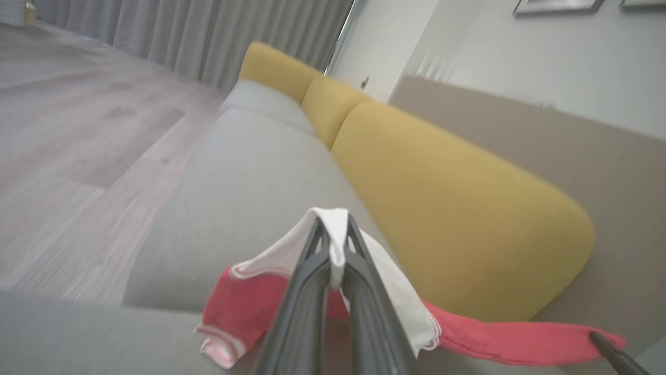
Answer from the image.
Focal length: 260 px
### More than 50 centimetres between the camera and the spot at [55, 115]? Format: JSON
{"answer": true}

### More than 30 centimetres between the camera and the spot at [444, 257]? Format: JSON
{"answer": true}

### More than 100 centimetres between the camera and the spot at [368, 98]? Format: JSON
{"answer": true}

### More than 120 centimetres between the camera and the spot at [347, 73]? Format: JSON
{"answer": true}

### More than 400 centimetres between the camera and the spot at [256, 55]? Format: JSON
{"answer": false}

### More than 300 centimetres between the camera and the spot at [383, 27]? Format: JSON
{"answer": false}

